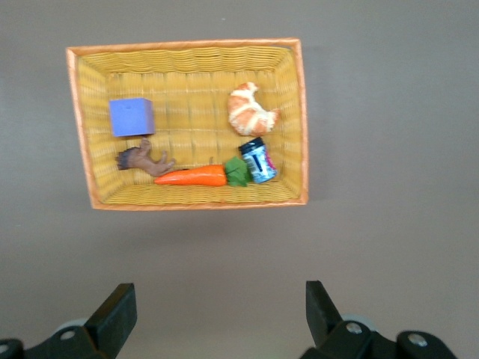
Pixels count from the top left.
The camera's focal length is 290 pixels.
Operator: Is the yellow basket at (191, 55) still farther away than 0.2m along the line the tool tip is pointing?
Robot: Yes
Operator: Along the gripper's own up/down axis, how far is the yellow basket at (191, 55) from the gripper's pointing line?
Robot: Relative to where the jaws point in the wrist view, the yellow basket at (191, 55) is 0.234m up.
Operator: Estimate the left/right move needed to align the gripper with the yellow basket at (191, 55).
Robot: The left/right displacement of the yellow basket at (191, 55) relative to the tool tip is 0.072m to the left.
